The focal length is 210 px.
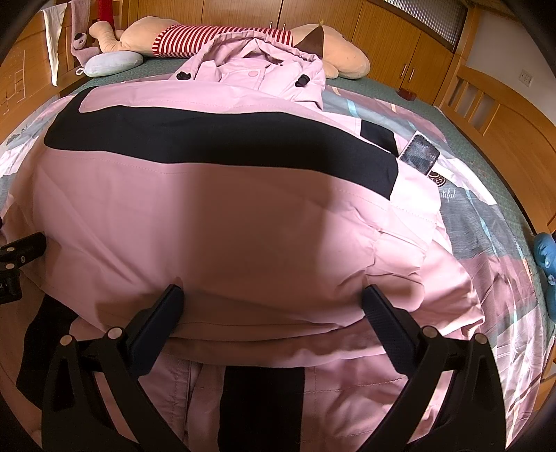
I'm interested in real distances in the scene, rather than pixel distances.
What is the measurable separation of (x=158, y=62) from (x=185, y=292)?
0.949 m

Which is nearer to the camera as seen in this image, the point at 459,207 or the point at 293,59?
the point at 459,207

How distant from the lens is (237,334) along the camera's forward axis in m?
0.099

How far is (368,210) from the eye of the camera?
111 mm

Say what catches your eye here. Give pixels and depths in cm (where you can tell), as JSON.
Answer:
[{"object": "wood-framed bed", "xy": [504, 115]}, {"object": "pink jacket", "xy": [226, 216], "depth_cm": 10.5}]

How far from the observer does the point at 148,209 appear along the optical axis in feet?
0.338

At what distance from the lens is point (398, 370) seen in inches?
2.41

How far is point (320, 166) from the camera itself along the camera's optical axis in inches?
4.38

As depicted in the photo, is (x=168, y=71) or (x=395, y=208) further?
(x=168, y=71)

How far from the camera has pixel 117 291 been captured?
0.092 metres

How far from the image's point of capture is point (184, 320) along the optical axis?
0.323ft

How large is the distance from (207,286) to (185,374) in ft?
0.164

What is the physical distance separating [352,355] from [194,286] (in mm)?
92

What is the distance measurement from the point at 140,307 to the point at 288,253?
86 mm

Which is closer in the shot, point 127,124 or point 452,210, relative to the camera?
point 127,124

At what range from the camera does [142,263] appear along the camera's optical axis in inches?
3.87

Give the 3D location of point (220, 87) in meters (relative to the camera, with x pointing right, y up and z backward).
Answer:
(-0.040, 0.105, -0.133)

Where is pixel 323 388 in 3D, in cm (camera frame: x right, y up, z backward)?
(2.5, -8.2, -8.5)
